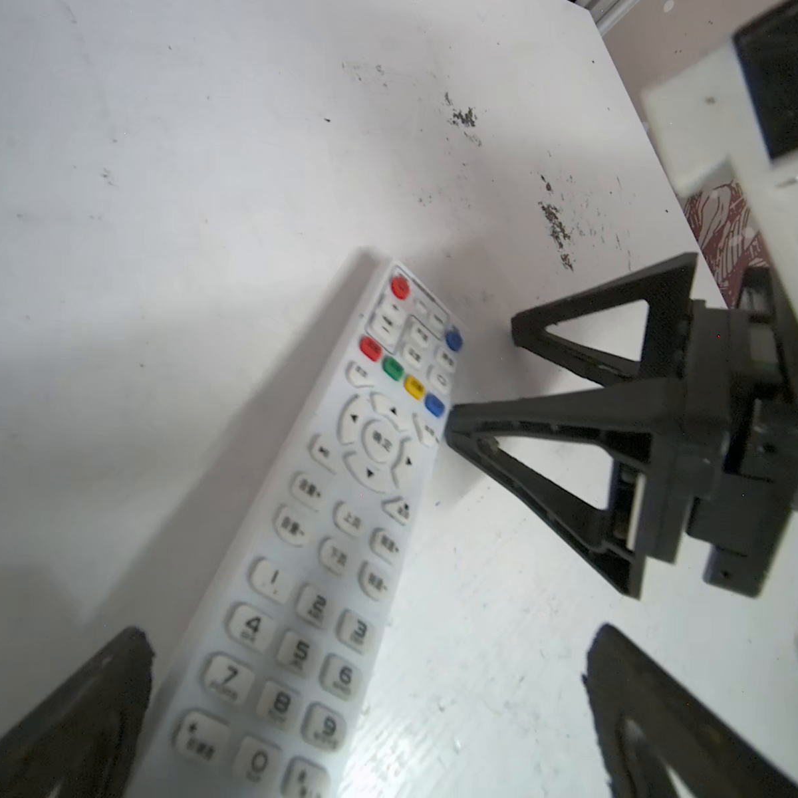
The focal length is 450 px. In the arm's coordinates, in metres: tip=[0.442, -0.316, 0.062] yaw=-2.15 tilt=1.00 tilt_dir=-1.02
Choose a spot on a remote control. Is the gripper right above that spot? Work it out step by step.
Remote control: pixel (318, 551)
Spot straight below the gripper: (303, 639)
Error right in the image ≈ 0.004 m
Error up in the image ≈ 0.020 m
Image right, in the arm's axes = (cos(yaw), sin(yaw)) = (cos(-2.15), sin(-2.15)) = (-0.547, -0.837)
Image up, in the arm's axes = (-sin(yaw), cos(yaw)) = (0.837, -0.547)
Move = error right × image right + error up × image up = 0.004 × (-0.547, -0.837) + 0.020 × (0.837, -0.547) = (0.015, -0.014) m
New position = tip + move = (0.442, -0.316) + (0.015, -0.014) = (0.457, -0.330) m
Distance to move = √(0.015² + (-0.014)²) = 0.021 m
Lined up (within 0.02 m)? 0.021 ≥ 0.02, so no
